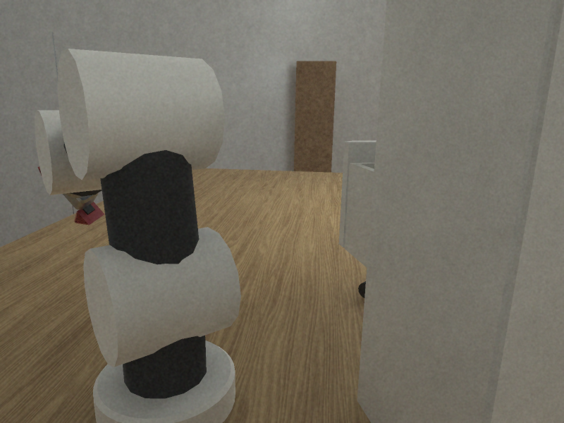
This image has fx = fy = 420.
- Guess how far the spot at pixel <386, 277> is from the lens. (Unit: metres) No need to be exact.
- Its depth is about 0.35m.
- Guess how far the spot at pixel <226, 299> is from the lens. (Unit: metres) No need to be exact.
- Its depth is about 0.37m.
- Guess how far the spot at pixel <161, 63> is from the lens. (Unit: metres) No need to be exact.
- Its depth is about 0.34m.
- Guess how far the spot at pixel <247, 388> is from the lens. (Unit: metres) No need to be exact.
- Its depth is about 0.44m.
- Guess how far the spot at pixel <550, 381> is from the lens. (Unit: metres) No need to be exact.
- Its depth is about 0.25m.
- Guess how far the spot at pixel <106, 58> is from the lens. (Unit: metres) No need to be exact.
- Its depth is about 0.32m.
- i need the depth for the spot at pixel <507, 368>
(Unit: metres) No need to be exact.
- The depth is 0.24m.
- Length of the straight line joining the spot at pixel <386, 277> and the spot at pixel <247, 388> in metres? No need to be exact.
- The distance is about 0.20m.
